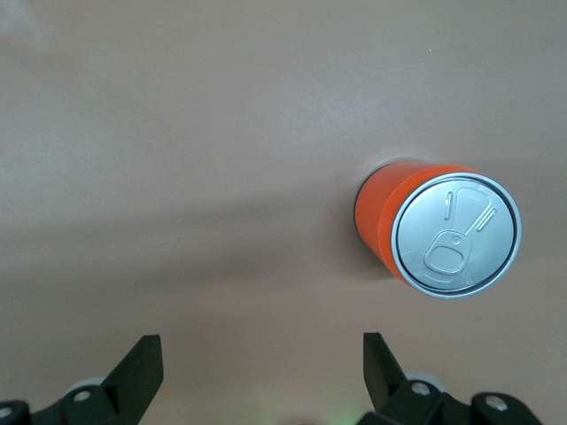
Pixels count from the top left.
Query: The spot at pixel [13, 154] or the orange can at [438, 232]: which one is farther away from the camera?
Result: The spot at pixel [13, 154].
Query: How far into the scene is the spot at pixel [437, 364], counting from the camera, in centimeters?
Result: 68.4cm.
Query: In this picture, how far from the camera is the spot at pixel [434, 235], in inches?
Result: 17.0in.
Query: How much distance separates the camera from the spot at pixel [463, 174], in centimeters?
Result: 41.9cm.
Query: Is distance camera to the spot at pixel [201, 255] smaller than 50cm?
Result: Nope.
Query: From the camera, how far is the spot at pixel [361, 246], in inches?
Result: 25.4in.
